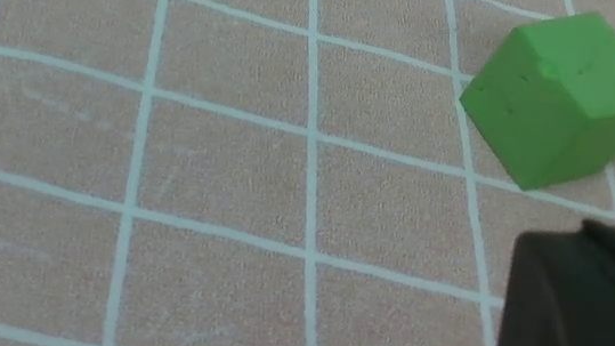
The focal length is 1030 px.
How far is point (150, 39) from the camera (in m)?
0.280
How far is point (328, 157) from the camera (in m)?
0.273
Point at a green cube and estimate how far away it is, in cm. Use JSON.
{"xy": [563, 97], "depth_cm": 27.1}
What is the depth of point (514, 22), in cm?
34.0
